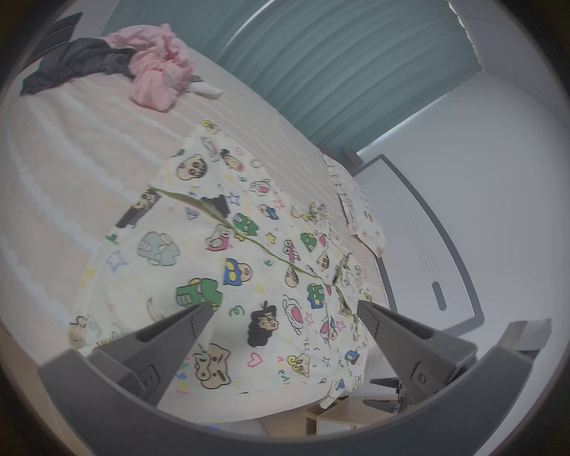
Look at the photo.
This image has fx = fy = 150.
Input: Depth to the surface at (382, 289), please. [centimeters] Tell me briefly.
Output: Somewhere near 69.0 cm.
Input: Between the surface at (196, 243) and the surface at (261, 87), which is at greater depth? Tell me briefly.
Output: The surface at (261, 87), by depth.
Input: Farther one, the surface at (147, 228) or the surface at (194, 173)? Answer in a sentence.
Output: It's the surface at (194, 173).
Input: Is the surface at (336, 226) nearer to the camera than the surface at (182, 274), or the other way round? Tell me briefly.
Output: Going with the surface at (182, 274).
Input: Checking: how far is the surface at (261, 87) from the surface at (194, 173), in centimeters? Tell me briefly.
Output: Somewhere around 141.1 cm.
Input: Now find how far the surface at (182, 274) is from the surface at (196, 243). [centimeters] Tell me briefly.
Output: Around 4.2 cm, point to point.
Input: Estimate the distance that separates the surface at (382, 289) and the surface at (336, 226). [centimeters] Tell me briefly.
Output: 46.6 cm
